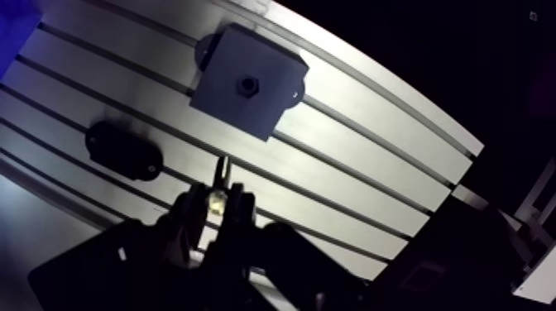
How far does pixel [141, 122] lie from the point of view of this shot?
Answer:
13.2 inches
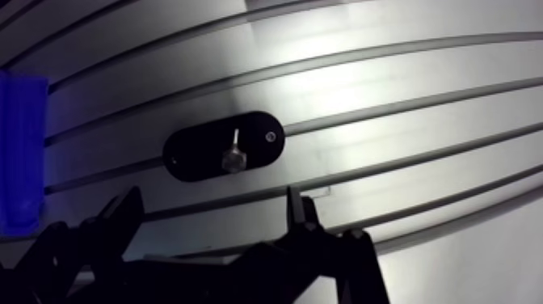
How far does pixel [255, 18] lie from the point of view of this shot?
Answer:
9.3 inches
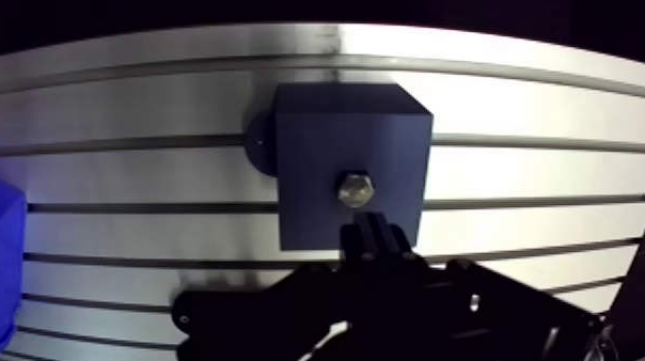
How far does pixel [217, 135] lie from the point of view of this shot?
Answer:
10.3 inches
